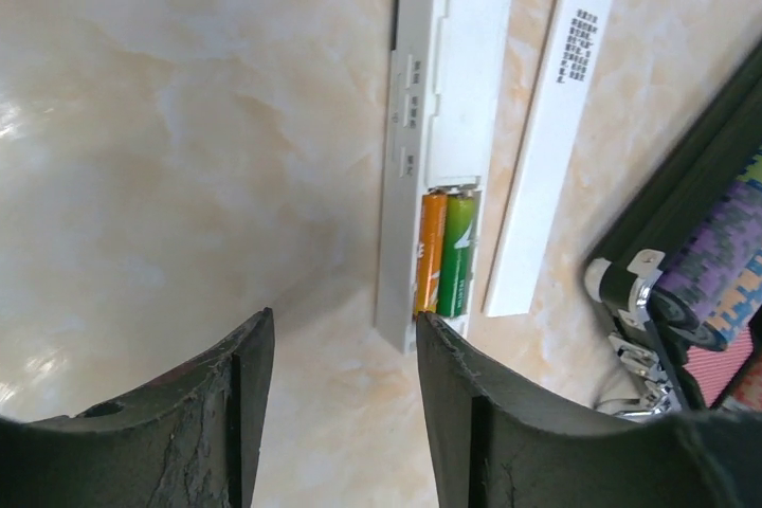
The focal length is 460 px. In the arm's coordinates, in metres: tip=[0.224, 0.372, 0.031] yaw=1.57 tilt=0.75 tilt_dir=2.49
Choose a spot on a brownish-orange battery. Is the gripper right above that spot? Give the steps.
Brownish-orange battery: at (433, 200)
Going straight down, the gripper lands at: (322, 302)
Offset right in the picture ≈ 0.027 m
Offset up in the picture ≈ 0.038 m
Picture right, in the arm's axes = (cos(yaw), sin(yaw)) = (cos(1.57), sin(1.57)) = (0.001, 1.000)
Picture up, in the arm's axes = (-sin(yaw), cos(yaw)) = (-1.000, 0.001)
Move = offset right · picture right + offset up · picture up = 0.027 · (0.001, 1.000) + 0.038 · (-1.000, 0.001) = (-0.038, 0.027) m
New position = tip + move = (0.224, 0.372) + (-0.038, 0.027) = (0.186, 0.399) m
Distance to move = √((-0.038)² + 0.027²) = 0.047 m
Lined up (within 0.02 m)? 0.047 ≥ 0.02, so no
